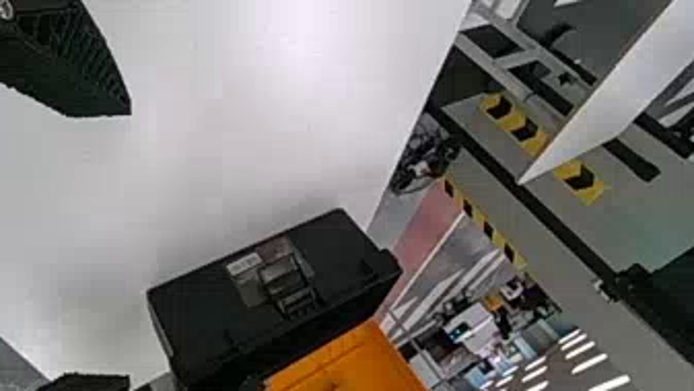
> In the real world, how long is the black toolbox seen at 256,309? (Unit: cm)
Roughly 34.5 cm
